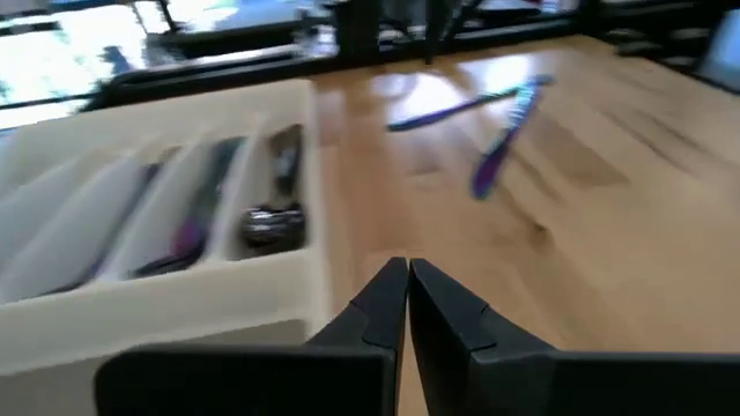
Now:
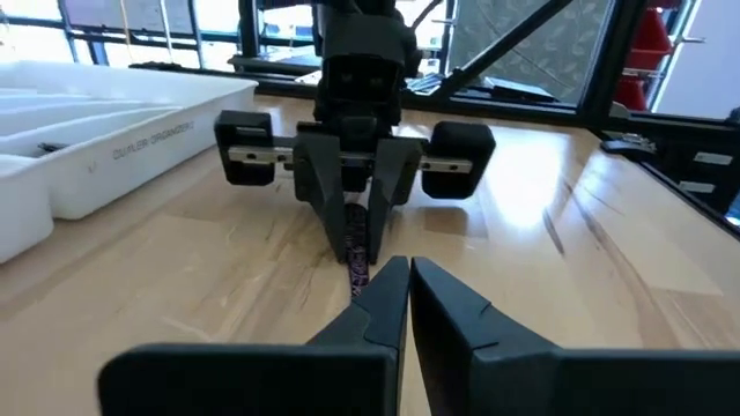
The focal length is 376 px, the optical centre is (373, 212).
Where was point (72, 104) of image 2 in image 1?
[165, 172]
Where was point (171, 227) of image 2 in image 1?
hidden
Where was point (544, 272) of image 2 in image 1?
[690, 195]
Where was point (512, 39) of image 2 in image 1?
out of view
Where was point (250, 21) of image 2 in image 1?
out of view
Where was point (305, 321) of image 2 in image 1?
[595, 302]
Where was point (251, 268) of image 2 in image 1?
[507, 275]
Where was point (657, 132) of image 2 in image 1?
[640, 20]
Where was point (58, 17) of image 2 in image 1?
out of view
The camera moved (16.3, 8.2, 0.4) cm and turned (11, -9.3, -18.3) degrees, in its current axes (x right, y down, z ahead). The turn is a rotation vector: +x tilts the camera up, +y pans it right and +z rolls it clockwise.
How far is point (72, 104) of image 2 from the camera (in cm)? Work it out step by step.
Same point in image 1: (165, 172)
Lens distortion: small
Without the rotation = (165, 172) rotated by (-11, 9.3, 18.3) degrees = (250, 195)
Disparity in x = 250 - 72 = 178 px
Pixels from centre = 250 - 373 = -123 px
Depth = (focal length · move right - pixels from centre · move ahead) / disparity = (376 · 16.3 - (-123) · 0.4) / 178 = (6128.8 - (-49.2)) / 178 = 6178 / 178 = 34.7 cm
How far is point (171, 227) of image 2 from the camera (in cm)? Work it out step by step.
Same point in image 1: hidden, so can't triangulate
Estimated depth ≈ 23.3 cm
